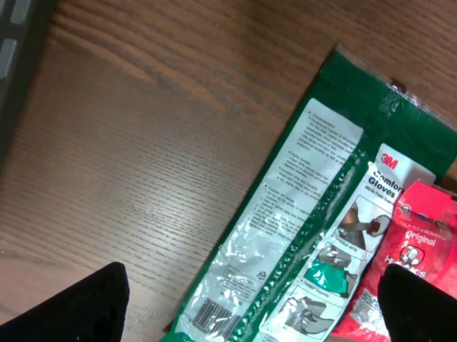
Would sliding the packet at pixel (x=365, y=142) rightward in the image start closing the horizontal gap to the barcode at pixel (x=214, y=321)?
Answer:
no
To start with the leftmost of the two items in the image, which should the arm pick up, the packet at pixel (x=365, y=142) or the barcode?
Answer:
the barcode
